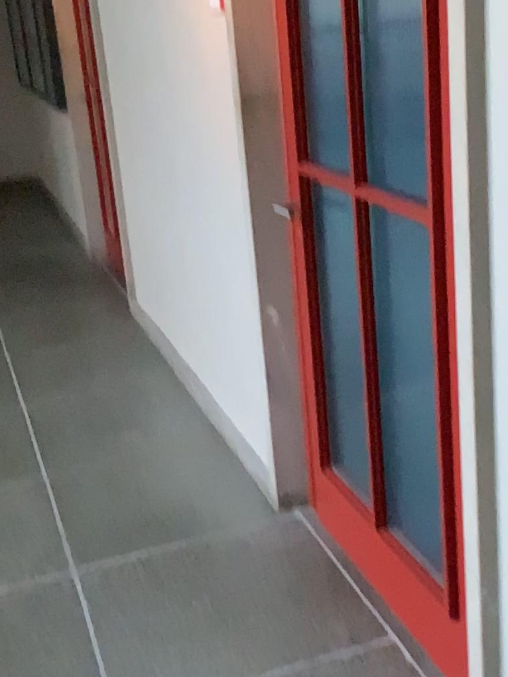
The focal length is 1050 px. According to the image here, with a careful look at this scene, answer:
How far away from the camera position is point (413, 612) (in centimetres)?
228

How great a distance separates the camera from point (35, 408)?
411 cm

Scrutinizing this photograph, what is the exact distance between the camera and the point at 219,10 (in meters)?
2.86

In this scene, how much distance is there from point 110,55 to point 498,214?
3516 mm

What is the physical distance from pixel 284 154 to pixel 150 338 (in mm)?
2129

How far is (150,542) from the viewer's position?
309cm

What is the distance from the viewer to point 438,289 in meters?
1.85

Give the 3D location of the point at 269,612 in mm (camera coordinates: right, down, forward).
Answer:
(41, 696, 2718)

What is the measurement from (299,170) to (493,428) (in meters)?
1.18

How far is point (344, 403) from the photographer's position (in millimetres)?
2749

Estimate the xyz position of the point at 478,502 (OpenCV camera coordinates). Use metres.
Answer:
(0.41, 0.30, 1.92)

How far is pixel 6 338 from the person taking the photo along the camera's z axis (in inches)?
194

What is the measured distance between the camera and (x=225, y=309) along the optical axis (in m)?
3.41

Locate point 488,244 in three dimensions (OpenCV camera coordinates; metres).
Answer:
(0.39, -0.16, 1.73)

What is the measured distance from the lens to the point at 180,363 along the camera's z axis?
436 cm
